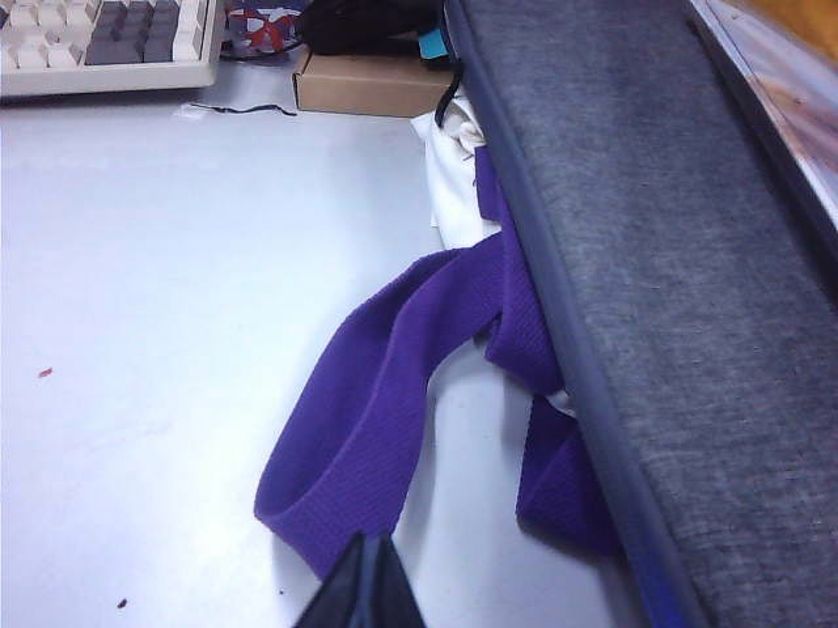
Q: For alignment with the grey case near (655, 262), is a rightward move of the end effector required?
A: yes
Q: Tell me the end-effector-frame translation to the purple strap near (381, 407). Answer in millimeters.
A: 9 mm left / 58 mm down / 100 mm forward
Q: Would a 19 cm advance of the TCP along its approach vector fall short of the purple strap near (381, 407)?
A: no
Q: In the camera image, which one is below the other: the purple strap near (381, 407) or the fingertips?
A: the fingertips
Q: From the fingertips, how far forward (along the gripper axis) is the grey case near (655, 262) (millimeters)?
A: 126 mm
